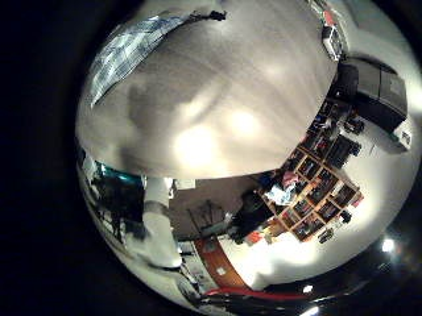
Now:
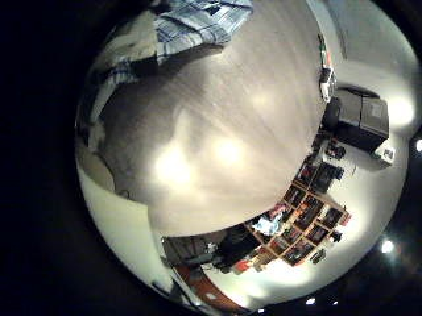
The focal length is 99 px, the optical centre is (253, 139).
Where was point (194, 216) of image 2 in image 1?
[193, 152]
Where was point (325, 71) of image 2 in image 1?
[326, 29]
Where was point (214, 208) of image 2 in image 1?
[212, 146]
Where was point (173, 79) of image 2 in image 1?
[175, 40]
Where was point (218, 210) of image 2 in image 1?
[216, 149]
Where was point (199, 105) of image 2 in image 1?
[193, 52]
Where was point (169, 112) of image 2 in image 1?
[173, 59]
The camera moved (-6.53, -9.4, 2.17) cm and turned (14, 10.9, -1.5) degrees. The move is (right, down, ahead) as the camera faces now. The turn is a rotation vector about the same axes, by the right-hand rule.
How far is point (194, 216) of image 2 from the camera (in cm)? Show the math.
In image 1: (193, 152)
Lens distortion: too large to triangulate
Depth by eye ≈ 16.7 cm
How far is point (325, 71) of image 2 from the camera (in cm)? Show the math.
In image 1: (326, 29)
Lens distortion: too large to triangulate
Depth by eye ≈ 36.7 cm
